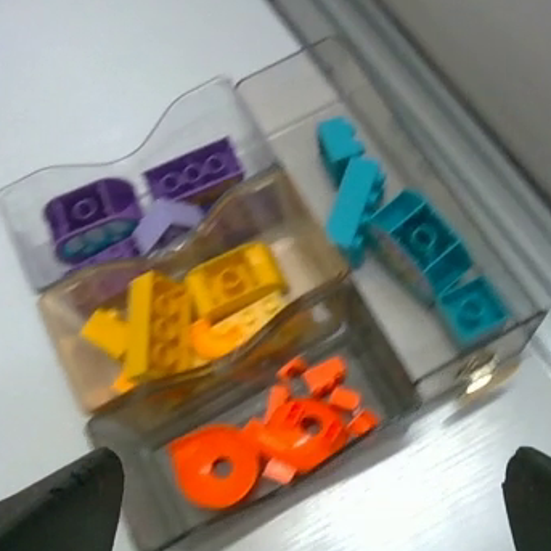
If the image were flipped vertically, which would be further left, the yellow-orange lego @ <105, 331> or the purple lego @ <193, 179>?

The yellow-orange lego

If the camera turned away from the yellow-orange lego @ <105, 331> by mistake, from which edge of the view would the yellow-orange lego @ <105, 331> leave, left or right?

Left

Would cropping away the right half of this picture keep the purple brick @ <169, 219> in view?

Yes

